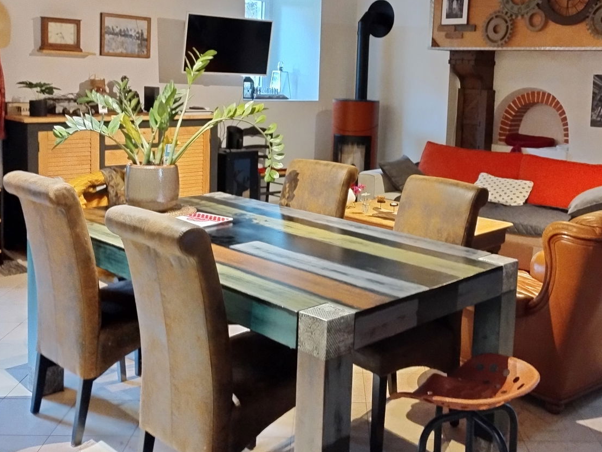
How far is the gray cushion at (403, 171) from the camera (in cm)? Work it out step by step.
Opposite edges: (385, 179), (417, 164)
True size ≈ 32.0 cm
Size in the image = √((417 - 385)² + (179 - 164)²) = 35 px
Focal length ≈ 700 px
Depth = focal length × true size / size in the image = 700 × 32.0 / 35 = 640.0 cm
